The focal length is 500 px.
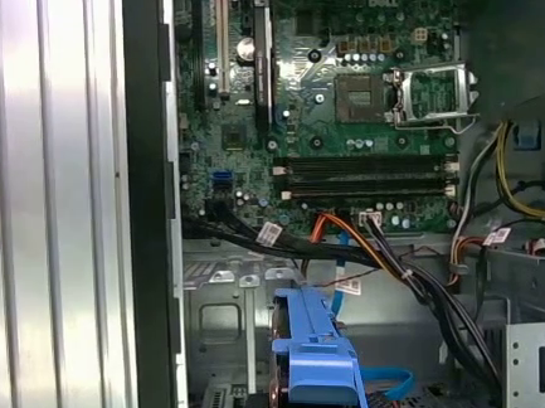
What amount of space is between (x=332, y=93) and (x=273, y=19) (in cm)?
8.1

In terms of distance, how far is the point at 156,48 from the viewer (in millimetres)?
275

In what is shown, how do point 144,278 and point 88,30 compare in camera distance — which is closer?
point 144,278

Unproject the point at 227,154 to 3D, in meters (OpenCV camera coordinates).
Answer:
(-0.039, -0.042, 0.431)

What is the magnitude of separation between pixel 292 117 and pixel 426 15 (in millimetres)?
148

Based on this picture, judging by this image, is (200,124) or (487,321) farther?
(200,124)

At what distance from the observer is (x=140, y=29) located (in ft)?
0.900

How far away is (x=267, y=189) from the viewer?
0.432 m

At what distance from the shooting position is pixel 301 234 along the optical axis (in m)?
0.430

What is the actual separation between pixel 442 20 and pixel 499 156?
130 millimetres

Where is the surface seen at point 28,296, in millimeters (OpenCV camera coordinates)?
(-217, 82, 443)

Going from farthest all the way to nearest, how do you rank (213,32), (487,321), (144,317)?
(213,32) > (487,321) > (144,317)

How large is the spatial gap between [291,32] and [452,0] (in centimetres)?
14.6

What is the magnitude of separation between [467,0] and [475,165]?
0.142 metres

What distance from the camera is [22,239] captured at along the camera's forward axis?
44.4 cm

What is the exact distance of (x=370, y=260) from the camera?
385 mm

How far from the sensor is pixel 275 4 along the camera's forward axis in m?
0.434

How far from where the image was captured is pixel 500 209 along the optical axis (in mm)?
447

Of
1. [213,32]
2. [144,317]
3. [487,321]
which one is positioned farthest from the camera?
[213,32]

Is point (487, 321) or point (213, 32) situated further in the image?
point (213, 32)

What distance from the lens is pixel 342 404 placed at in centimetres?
12.7

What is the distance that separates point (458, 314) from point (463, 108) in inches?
6.75

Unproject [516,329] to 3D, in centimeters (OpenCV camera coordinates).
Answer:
(14.7, 7.5, 29.3)
